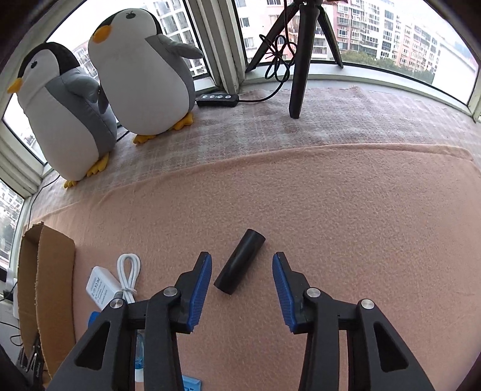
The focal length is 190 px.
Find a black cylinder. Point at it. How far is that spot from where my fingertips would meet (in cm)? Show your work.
Where the fingertips would meet: pixel (243, 260), depth ≈ 12.9 cm
Black cylinder: pixel (237, 265), depth ≈ 13.2 cm
Forward = object depth − fingertip depth = 13.2 − 12.9 = 0.3 cm
Right of the fingertips ≈ -0.4 cm
Down from the fingertips ≈ 0.5 cm
Distance = √(forward² + right² + down²) = √(0.3² + (-0.4)² + 0.5²) = 0.7 cm
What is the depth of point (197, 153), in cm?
21.3
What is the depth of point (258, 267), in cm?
14.2
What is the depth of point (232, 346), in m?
0.116
